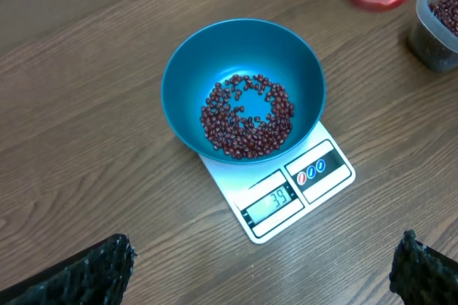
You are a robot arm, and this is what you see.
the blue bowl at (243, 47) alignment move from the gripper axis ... 28 millimeters to the left, 41 millimeters up
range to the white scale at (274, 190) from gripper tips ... 235 millimeters
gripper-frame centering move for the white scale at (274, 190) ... 9 millimeters to the right, 113 millimeters down
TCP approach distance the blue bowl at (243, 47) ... 282 millimeters
